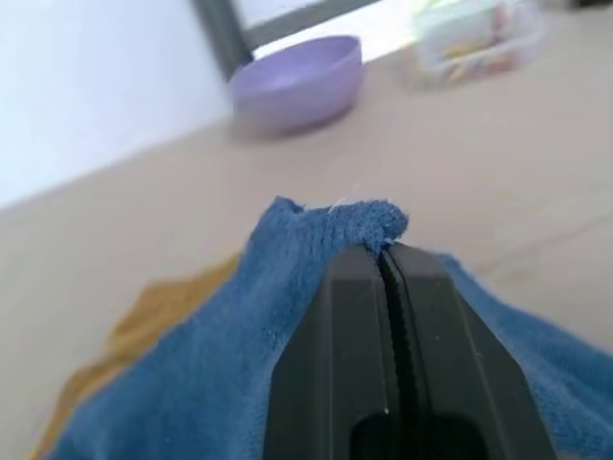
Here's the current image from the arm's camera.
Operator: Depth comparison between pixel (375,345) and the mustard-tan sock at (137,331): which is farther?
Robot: Between pixel (375,345) and the mustard-tan sock at (137,331), the object deeper in the scene is the mustard-tan sock at (137,331).
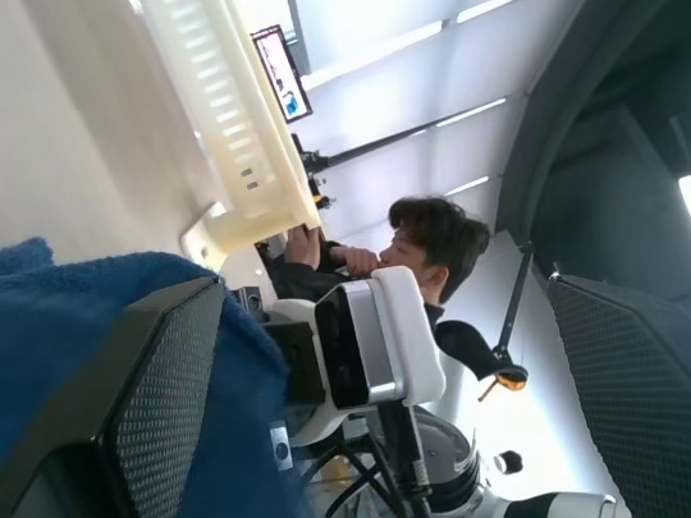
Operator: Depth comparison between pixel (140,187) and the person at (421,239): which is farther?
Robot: Between pixel (140,187) and the person at (421,239), the object deeper in the scene is the person at (421,239).
